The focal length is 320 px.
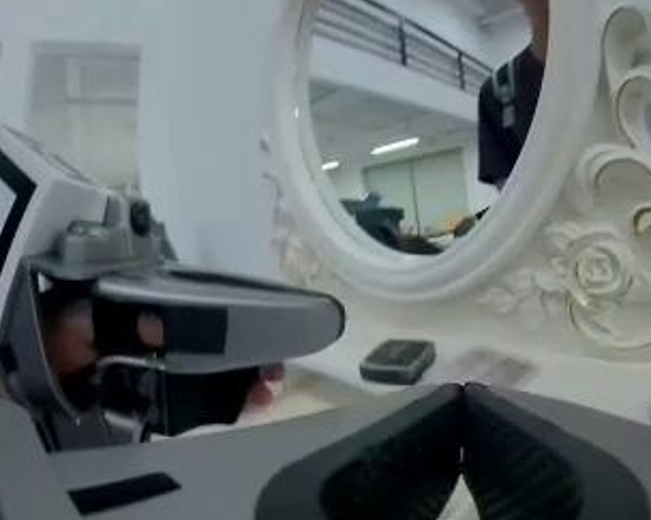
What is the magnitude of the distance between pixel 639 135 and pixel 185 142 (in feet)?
3.806

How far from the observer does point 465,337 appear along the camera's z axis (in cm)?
35.0

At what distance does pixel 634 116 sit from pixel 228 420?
0.358 metres

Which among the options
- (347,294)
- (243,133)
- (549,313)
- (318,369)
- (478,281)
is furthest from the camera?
(243,133)

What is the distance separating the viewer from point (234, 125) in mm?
753

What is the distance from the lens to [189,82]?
953 mm

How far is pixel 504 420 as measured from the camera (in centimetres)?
7.9

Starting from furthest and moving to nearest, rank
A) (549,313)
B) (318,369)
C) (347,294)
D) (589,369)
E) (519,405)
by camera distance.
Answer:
1. (347,294)
2. (318,369)
3. (549,313)
4. (589,369)
5. (519,405)

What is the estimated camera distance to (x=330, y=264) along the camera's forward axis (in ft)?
1.690

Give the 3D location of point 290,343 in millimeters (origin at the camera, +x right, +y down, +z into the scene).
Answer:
(-16, 36, 147)

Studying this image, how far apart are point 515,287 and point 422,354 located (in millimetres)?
119

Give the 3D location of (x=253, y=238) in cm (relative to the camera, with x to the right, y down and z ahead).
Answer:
(-16.7, -4.8, 79.8)

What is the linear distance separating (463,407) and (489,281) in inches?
9.75

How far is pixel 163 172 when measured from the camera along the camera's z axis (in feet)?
4.235

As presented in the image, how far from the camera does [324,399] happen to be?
0.491 metres

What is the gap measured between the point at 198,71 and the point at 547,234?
1.007 metres

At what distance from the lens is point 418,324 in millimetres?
412

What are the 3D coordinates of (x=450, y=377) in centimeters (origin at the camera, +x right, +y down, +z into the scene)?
(11.1, 11.5, 28.6)

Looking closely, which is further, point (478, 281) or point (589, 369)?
point (478, 281)

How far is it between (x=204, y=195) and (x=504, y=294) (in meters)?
0.907

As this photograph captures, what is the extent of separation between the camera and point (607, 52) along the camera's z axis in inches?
6.27

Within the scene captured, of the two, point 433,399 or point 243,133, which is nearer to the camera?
point 433,399

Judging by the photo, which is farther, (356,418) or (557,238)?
(557,238)
